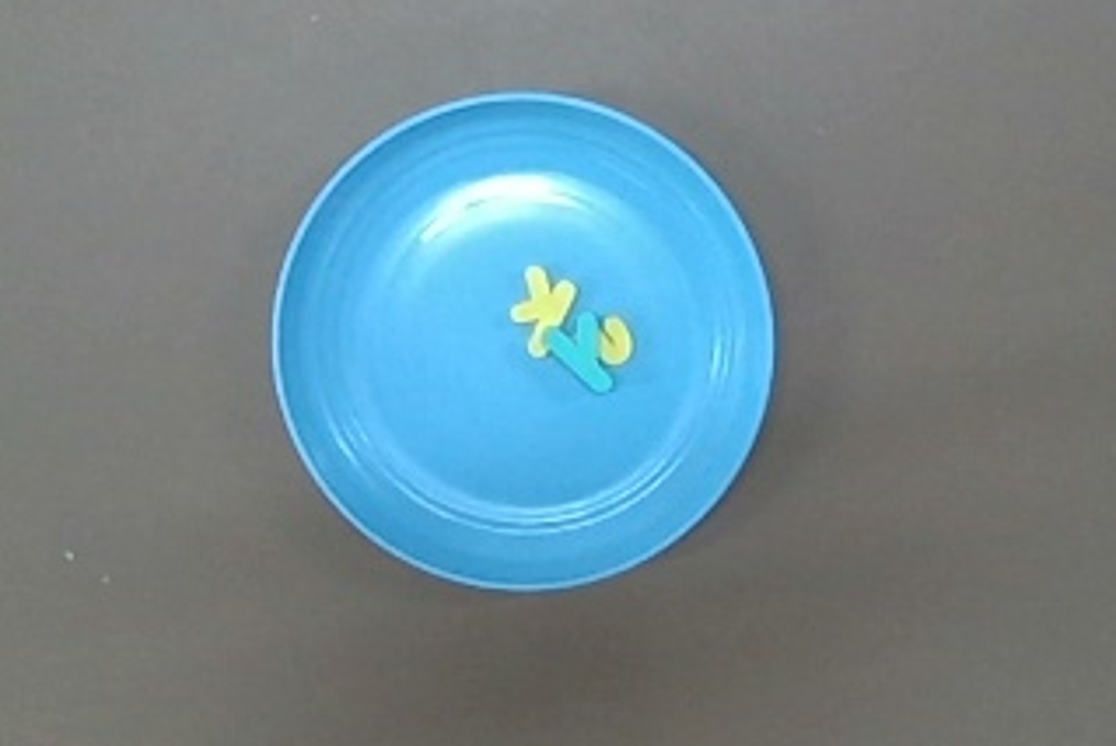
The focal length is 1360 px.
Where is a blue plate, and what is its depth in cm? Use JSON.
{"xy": [425, 422], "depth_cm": 55.5}
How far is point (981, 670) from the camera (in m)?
0.569
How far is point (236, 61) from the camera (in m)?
0.550
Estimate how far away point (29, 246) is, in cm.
55.6
